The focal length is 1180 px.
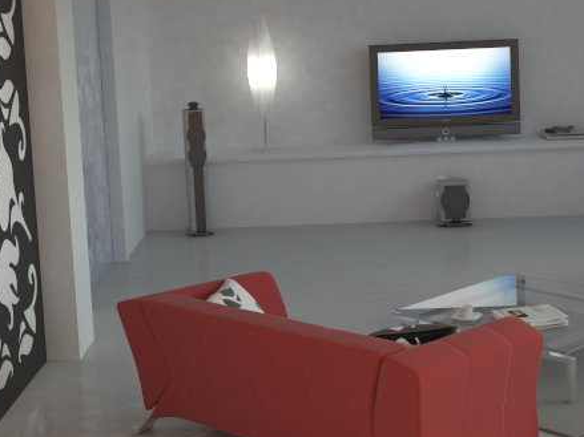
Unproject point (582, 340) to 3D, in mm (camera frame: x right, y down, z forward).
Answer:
(1472, 616, 6087)

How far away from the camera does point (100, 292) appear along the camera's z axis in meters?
8.65

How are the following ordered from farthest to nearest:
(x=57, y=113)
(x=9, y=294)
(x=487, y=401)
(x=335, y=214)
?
(x=335, y=214) → (x=57, y=113) → (x=9, y=294) → (x=487, y=401)

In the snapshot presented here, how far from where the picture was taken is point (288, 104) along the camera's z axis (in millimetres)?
11073

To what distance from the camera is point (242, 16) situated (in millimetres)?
10930

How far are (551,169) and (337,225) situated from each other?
6.44 feet

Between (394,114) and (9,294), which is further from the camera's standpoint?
(394,114)

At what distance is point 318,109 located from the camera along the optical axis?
11.1 m

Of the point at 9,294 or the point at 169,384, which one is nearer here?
the point at 169,384

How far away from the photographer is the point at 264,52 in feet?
34.8

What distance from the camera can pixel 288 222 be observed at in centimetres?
1069

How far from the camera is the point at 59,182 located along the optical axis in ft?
22.7

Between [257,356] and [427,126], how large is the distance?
6074mm

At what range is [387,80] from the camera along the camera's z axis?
423 inches

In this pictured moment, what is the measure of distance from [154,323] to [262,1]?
5938mm

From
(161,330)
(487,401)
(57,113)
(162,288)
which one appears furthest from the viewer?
(162,288)

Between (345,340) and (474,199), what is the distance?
5.99 metres

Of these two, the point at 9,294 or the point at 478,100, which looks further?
the point at 478,100

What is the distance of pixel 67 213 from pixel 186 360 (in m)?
1.85

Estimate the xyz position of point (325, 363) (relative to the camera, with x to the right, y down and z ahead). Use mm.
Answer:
(133, 579, 4819)

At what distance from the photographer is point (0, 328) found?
6221mm

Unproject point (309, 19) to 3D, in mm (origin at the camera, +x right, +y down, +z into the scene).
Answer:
(162, -1861, 10903)

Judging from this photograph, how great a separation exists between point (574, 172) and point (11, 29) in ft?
18.8
